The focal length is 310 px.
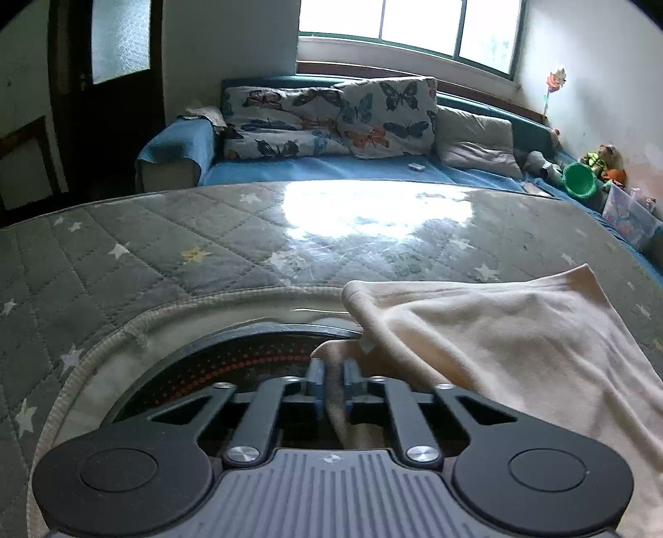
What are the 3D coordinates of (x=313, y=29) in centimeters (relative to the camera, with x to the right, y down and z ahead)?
(-15.3, -202.0, 170.5)

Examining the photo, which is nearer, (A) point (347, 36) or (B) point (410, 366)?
(B) point (410, 366)

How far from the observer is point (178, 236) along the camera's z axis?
0.248m

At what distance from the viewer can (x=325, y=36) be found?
174.0 cm

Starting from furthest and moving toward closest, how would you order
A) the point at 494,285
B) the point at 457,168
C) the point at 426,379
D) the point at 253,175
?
the point at 457,168 > the point at 253,175 > the point at 494,285 > the point at 426,379

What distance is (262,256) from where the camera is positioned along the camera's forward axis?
0.236 metres

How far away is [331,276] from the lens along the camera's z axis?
22.5 centimetres

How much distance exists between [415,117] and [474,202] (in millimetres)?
1395

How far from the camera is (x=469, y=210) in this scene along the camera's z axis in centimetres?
33.6

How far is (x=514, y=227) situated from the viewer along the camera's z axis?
32.3cm

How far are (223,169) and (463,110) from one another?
1490 mm

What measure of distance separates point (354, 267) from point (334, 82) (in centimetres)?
159.9

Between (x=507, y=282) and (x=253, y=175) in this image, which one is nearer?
(x=507, y=282)

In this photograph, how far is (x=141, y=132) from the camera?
59.43 inches

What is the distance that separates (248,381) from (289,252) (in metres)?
0.117

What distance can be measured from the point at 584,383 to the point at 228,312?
244 millimetres

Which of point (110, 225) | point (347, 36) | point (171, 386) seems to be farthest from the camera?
point (347, 36)

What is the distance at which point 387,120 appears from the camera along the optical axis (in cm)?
141.2

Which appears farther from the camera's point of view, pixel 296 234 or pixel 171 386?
pixel 296 234

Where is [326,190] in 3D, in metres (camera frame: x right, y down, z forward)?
(-0.007, -0.115, 0.332)

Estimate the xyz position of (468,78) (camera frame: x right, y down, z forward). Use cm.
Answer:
(115.9, -183.2, 196.4)

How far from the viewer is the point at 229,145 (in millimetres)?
1228

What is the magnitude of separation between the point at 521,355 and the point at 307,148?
1364 mm
